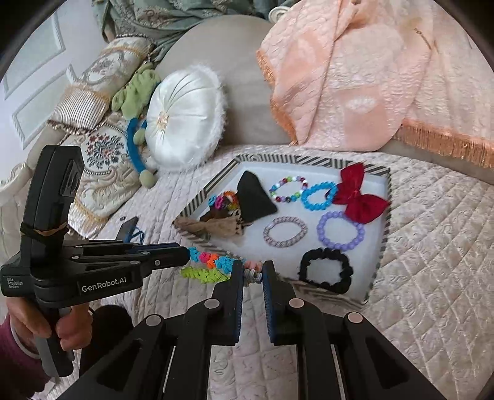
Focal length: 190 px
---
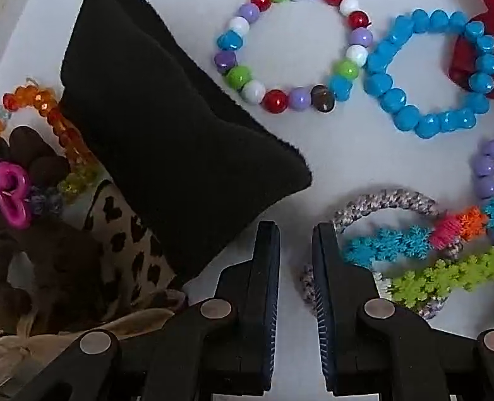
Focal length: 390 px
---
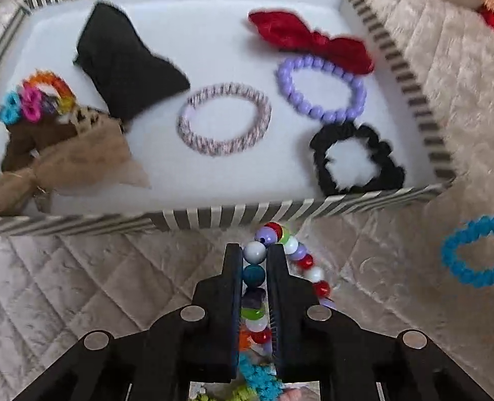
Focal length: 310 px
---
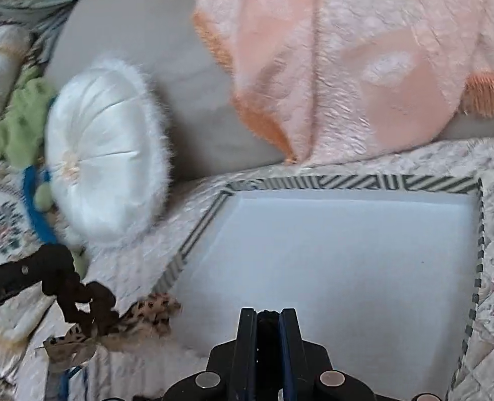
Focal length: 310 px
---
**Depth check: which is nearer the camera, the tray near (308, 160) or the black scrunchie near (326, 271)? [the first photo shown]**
black scrunchie

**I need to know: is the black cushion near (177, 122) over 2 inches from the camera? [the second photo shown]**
yes

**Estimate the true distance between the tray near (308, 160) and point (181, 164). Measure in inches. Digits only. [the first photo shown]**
15.1

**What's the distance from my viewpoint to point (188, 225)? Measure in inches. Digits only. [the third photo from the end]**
4.6

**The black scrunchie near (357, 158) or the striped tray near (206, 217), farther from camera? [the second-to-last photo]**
black scrunchie

